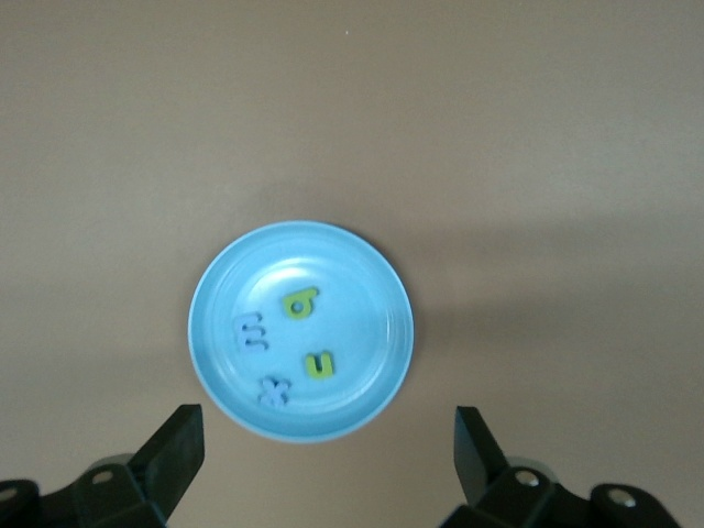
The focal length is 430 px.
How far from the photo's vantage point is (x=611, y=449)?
41.8 centimetres

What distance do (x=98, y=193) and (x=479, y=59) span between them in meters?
0.366

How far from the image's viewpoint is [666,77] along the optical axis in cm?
37.9

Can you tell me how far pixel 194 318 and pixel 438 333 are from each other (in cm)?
22.4

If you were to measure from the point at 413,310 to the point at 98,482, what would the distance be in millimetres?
323

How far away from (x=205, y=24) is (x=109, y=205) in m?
0.184

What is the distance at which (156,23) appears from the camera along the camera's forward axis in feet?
1.226

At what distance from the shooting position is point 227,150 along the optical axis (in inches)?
15.22

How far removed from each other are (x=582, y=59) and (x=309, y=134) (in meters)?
0.253

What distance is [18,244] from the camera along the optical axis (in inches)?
15.53

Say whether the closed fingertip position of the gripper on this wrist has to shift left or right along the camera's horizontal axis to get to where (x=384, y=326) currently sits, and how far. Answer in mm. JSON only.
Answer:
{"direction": "right", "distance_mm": 37}

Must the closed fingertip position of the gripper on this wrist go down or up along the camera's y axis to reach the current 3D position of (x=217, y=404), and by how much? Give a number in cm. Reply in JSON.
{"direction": "down", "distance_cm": 6.0}

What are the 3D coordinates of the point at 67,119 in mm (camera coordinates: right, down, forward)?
(-261, -135, 383)

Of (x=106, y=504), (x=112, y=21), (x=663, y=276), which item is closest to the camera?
(x=106, y=504)

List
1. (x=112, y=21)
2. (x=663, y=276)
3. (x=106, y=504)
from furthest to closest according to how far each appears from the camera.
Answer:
(x=663, y=276) > (x=112, y=21) > (x=106, y=504)

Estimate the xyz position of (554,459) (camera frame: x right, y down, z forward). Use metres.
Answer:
(0.197, 0.189, 0.419)

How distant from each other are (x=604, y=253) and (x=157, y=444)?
0.407 m

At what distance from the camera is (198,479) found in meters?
0.421

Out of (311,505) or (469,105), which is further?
(311,505)

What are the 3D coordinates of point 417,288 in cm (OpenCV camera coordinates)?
(5.8, 1.9, 40.1)

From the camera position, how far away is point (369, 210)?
1.290 feet

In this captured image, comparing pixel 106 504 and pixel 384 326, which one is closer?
pixel 106 504

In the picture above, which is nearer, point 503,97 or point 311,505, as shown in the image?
point 503,97

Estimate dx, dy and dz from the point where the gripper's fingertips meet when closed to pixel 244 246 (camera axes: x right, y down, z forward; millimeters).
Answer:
(-88, -81, 213)

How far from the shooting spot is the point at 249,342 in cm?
40.0

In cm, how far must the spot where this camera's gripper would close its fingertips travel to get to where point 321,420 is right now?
24.8

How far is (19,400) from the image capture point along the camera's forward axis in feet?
1.347
